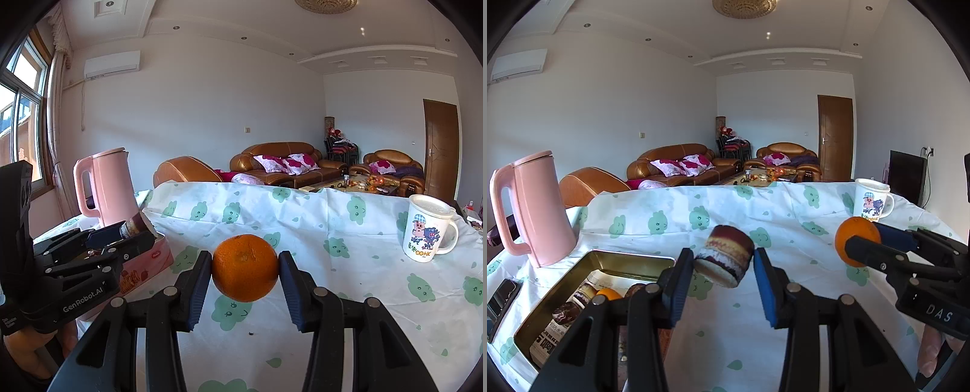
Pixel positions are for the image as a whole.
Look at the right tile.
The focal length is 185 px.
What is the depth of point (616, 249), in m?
0.30
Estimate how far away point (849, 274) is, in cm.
21.0
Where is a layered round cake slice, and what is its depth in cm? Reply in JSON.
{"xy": [725, 255], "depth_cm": 10.5}
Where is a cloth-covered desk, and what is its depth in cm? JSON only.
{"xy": [788, 217], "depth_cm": 40.8}
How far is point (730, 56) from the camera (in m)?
2.96
